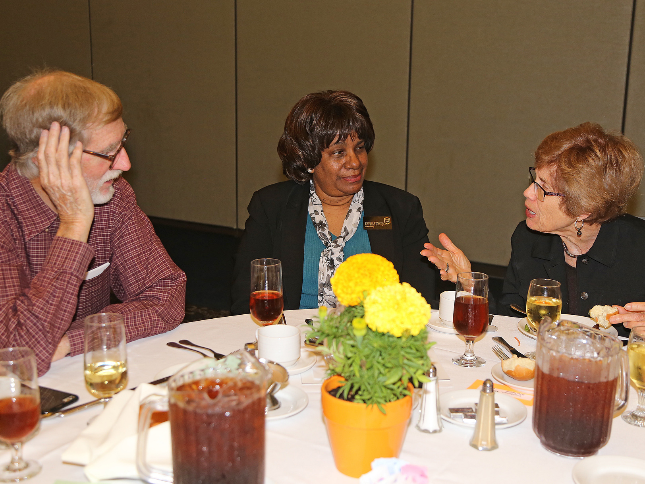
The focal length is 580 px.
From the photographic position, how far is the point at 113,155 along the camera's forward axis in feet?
6.15

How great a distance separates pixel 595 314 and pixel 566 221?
0.59 meters

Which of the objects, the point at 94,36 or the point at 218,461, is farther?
the point at 94,36

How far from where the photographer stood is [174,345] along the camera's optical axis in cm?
165

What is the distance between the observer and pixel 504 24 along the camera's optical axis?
14.9 feet

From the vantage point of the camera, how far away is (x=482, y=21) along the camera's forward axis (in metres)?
4.63

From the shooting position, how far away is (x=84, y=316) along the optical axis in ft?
6.66

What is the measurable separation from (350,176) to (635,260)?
1203mm

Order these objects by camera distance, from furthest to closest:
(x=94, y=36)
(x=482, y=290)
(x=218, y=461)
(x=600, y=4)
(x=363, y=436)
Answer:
(x=94, y=36), (x=600, y=4), (x=482, y=290), (x=363, y=436), (x=218, y=461)

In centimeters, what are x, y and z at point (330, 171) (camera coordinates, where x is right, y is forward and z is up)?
(4, 264, 32)

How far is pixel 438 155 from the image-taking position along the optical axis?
16.6 feet

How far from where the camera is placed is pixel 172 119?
21.5 ft

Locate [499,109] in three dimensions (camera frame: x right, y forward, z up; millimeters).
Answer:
(1439, 4706, 1074)

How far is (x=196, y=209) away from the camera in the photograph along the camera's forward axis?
6587 mm

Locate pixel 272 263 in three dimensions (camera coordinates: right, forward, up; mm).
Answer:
(-150, 1748, -64)

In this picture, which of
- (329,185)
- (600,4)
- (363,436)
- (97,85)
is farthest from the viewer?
(600,4)

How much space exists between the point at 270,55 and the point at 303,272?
367 centimetres

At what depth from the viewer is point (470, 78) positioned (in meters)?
4.78

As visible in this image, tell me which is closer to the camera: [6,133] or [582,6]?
[6,133]

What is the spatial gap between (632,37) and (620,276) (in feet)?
8.98

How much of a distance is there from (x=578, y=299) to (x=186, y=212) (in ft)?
16.9

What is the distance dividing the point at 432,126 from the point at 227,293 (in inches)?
91.3

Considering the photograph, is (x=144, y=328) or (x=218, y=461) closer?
(x=218, y=461)
